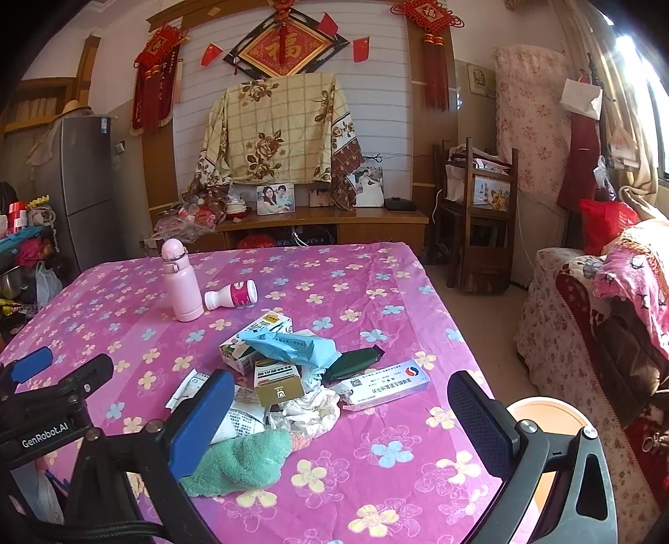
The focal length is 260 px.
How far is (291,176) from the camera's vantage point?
4.996 feet

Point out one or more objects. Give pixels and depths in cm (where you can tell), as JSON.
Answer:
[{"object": "covered sofa", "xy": [586, 335]}, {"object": "crumpled tissue", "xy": [314, 410], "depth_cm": 27.7}, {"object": "cabinet", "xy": [326, 222], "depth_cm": 145.5}, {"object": "round cream-rimmed bin", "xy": [544, 419]}, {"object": "green cloth", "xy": [243, 460], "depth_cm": 18.6}, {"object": "white medicine box", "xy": [385, 383], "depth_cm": 30.5}]

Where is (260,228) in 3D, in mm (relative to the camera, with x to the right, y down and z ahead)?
(-494, -424, 1542)

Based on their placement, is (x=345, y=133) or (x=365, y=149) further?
(x=365, y=149)

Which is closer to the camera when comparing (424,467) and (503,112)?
(424,467)

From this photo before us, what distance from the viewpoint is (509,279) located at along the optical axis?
4.403 ft

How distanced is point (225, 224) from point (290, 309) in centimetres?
120.2

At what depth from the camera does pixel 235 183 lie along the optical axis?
5.012ft

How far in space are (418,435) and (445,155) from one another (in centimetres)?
169.7

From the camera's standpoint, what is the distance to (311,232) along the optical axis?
1563 mm

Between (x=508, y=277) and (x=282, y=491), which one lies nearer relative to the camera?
(x=282, y=491)

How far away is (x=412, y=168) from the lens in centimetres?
157.2

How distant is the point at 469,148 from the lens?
108.7 cm

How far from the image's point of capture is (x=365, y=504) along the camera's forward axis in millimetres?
185

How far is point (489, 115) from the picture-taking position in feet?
4.290

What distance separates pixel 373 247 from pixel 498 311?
0.909 metres

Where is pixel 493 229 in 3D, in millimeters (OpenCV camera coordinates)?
(982, -419, 1384)

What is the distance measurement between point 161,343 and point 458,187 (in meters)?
1.591
